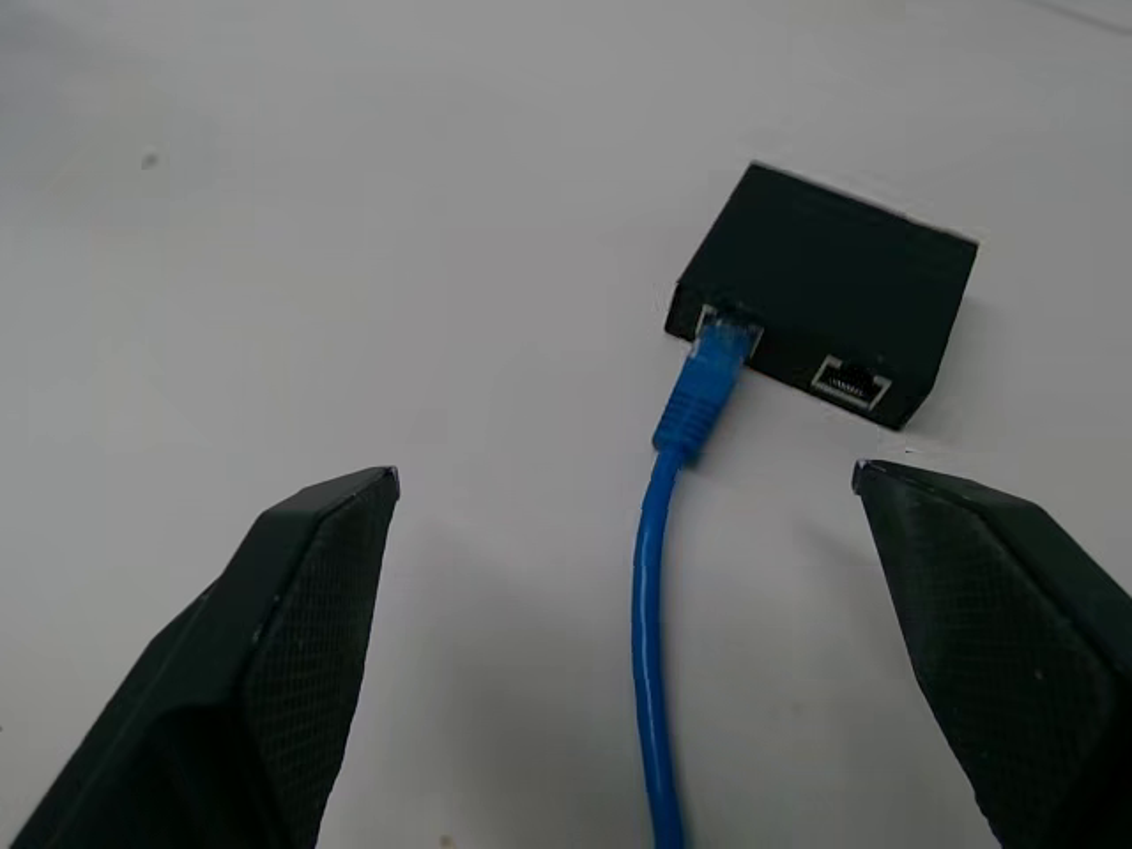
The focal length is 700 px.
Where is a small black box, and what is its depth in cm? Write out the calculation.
Pixel: (855, 287)
Edges: (699, 250), (947, 340)
Apparent size = √((947 − 699)² + (340 − 250)²) = 264 px
Actual size ≈ 5.4 cm
Distance = focal length × actual size / apparent size = 700 × 5.4 / 264 = 14.3 cm
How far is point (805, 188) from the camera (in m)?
0.16
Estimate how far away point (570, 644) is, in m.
0.12
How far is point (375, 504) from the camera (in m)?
0.09
